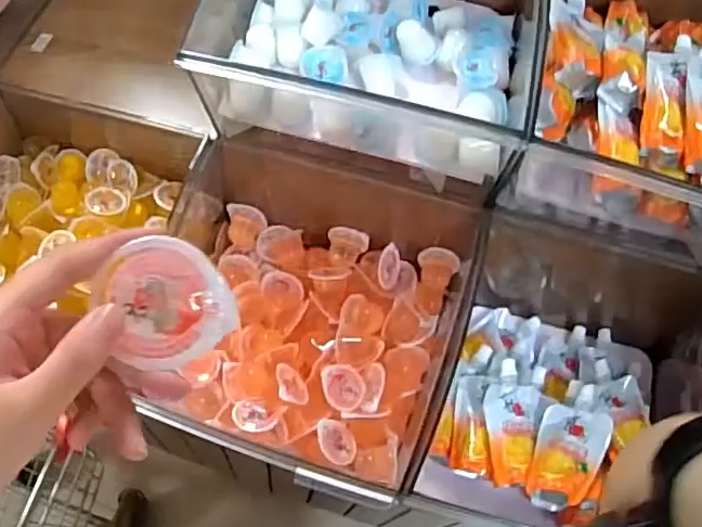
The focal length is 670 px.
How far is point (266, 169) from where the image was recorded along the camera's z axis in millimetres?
840

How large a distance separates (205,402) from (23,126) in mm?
447

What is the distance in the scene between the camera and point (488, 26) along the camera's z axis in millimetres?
670

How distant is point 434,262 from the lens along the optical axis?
78.0 centimetres

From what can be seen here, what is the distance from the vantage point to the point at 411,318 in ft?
2.38

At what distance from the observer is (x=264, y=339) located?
72.9 cm

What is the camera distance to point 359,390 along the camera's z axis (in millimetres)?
688

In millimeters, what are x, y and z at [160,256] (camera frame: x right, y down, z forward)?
(-67, -2, 230)

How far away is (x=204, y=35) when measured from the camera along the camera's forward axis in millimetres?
657

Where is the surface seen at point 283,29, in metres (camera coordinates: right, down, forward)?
(-0.064, -0.239, 0.656)

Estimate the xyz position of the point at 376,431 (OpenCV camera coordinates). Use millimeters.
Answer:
(34, 175, 689)

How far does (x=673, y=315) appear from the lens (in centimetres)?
81.3

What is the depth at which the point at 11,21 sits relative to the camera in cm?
77.6
